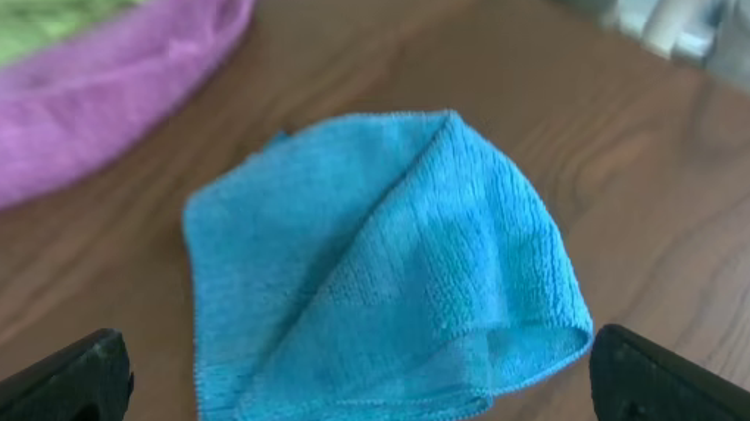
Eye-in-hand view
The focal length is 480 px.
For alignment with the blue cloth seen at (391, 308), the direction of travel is right.
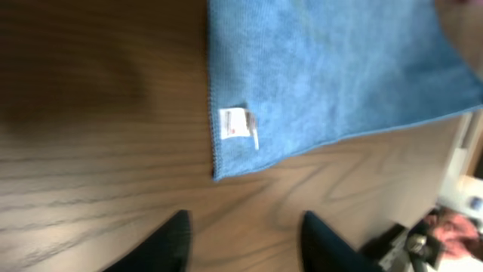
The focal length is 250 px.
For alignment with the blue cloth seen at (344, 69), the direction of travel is right.
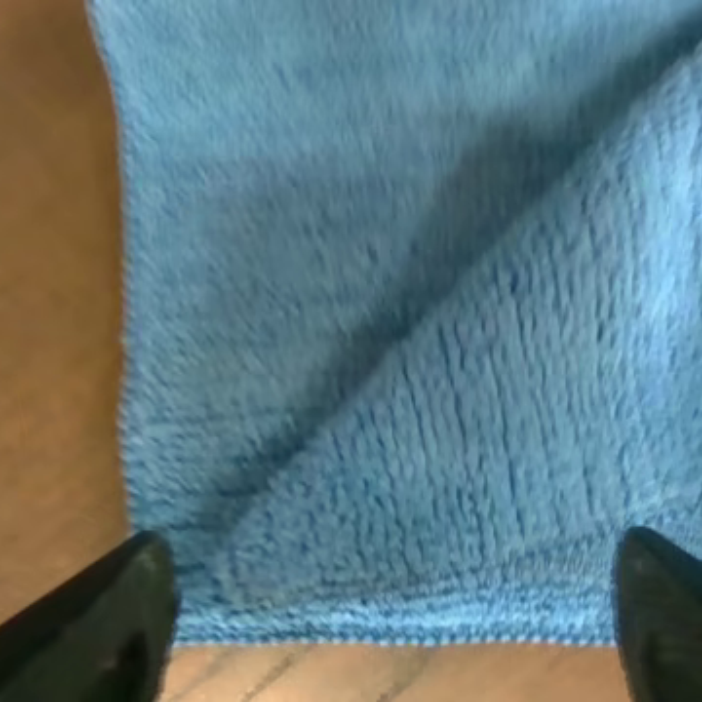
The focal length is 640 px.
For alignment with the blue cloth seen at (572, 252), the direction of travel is right.
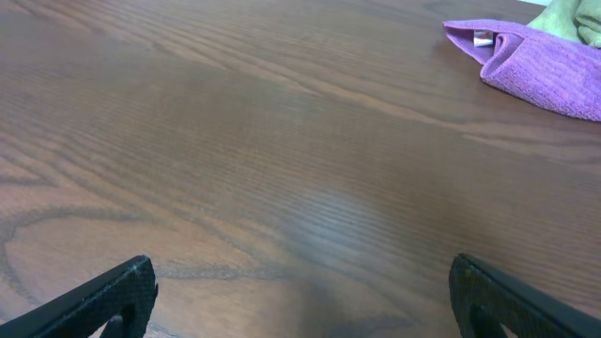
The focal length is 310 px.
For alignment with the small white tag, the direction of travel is right.
